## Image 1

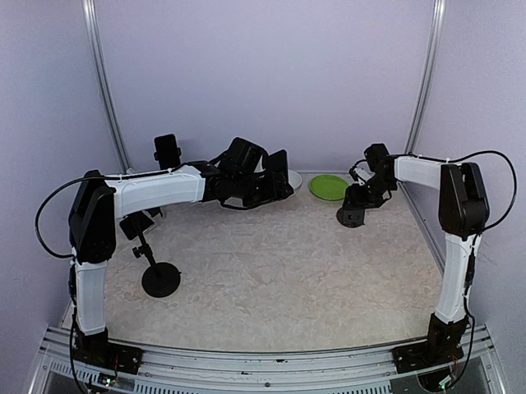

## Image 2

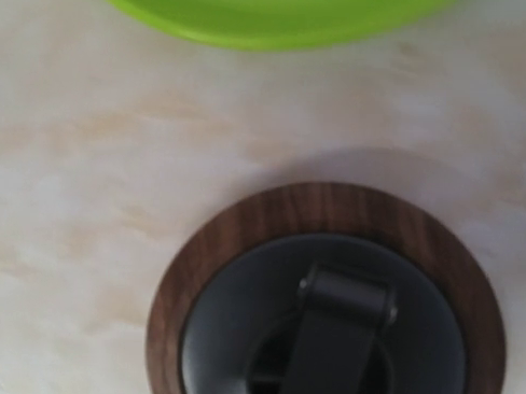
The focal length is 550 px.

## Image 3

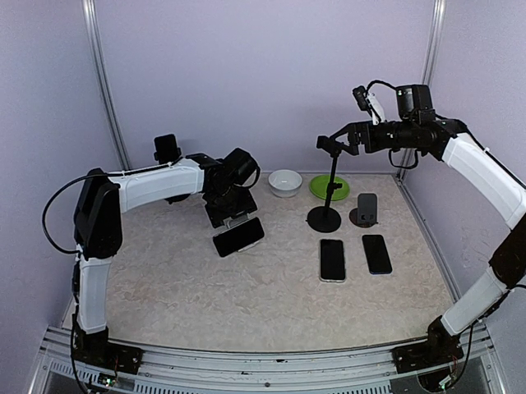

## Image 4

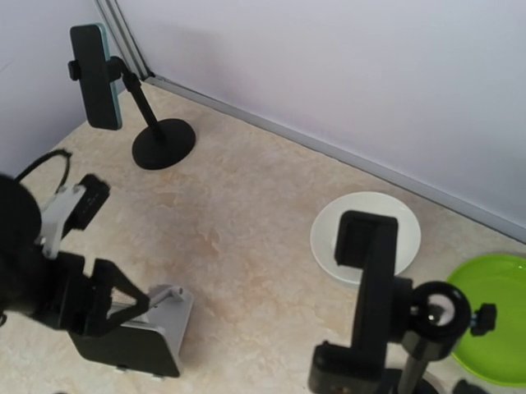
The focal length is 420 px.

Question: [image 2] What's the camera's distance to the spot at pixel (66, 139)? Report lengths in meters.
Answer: The camera is 0.158 m from the spot at pixel (66, 139).

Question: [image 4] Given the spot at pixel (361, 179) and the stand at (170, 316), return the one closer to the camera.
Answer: The stand at (170, 316) sits closer.

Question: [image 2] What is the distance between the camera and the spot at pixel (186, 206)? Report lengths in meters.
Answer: Looks like 0.152 m.

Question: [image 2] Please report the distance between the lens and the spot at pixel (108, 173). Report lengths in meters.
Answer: 0.156 m or so.

